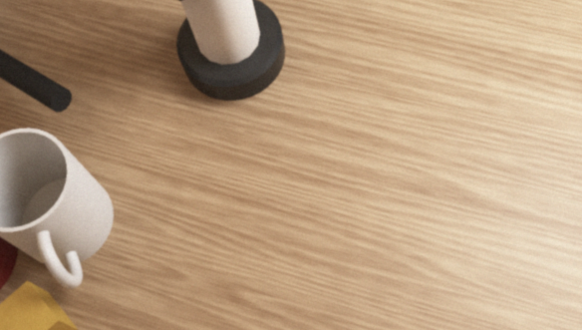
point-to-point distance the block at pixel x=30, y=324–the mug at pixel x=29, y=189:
127 mm.
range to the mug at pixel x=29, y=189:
642 mm.
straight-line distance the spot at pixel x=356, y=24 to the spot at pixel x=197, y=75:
159 mm.
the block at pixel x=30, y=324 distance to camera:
569 mm.
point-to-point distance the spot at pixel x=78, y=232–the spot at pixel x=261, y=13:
250 mm.
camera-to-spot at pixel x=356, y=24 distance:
694 mm.
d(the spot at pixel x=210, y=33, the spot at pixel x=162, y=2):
143 mm.
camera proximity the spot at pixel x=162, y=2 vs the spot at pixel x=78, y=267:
The spot at pixel x=78, y=267.
